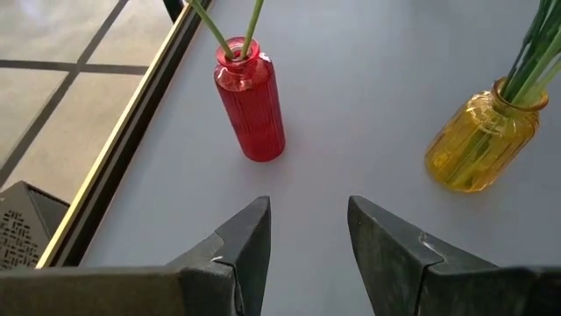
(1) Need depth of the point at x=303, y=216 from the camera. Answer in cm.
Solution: 29.0 cm
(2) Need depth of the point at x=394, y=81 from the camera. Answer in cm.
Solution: 36.7 cm
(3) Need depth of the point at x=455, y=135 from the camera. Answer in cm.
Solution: 25.4 cm
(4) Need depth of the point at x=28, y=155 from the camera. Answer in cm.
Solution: 144.8 cm
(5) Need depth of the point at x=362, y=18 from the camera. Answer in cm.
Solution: 43.3 cm
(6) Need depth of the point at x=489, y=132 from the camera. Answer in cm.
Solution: 22.6 cm
